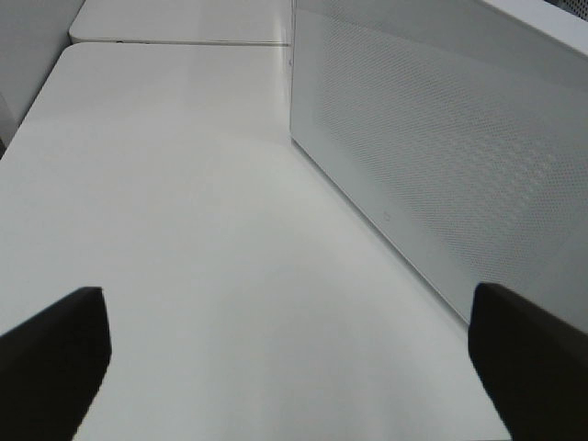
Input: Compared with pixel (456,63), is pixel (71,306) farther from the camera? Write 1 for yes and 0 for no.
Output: 0
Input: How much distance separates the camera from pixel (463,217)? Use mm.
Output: About 338 millimetres.
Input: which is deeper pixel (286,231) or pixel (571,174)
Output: Pixel (286,231).
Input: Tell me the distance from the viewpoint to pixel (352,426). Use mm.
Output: About 331 millimetres.
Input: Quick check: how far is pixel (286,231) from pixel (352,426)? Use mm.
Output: About 184 millimetres.
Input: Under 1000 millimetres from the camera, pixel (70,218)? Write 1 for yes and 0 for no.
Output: 1
